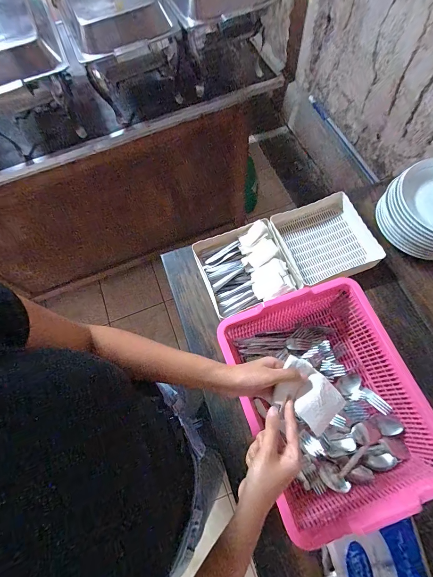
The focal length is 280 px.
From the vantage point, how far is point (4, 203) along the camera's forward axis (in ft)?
2.880

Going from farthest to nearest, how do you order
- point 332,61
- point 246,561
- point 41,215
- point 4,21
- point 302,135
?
point 302,135
point 332,61
point 41,215
point 4,21
point 246,561

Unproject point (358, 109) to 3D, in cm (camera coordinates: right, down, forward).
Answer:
(70.9, -89.5, 139.6)

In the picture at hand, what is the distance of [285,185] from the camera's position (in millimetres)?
1832

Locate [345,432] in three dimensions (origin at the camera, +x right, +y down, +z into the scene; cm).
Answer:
(25.3, 28.3, 55.2)

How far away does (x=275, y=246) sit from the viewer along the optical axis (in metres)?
0.691

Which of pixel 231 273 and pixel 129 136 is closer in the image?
pixel 231 273

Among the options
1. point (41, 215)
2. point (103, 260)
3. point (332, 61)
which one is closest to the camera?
point (41, 215)

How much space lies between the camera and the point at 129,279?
4.602 ft

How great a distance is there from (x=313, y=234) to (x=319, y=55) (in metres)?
1.322

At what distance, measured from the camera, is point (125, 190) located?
40.23 inches

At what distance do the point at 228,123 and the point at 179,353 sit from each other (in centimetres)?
81.7

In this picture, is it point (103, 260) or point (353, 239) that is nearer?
point (353, 239)

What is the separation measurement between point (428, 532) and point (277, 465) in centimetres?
36.9

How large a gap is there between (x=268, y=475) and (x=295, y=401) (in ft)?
0.335

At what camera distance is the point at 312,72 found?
155.4 cm

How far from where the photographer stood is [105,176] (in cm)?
93.8

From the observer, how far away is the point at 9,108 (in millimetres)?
723

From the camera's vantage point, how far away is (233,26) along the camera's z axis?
730mm

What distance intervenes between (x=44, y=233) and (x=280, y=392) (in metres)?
1.010

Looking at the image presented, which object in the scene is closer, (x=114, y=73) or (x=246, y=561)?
(x=246, y=561)

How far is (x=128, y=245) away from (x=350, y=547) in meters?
1.198

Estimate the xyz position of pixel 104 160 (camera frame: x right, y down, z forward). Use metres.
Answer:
(-0.351, -0.401, 0.874)
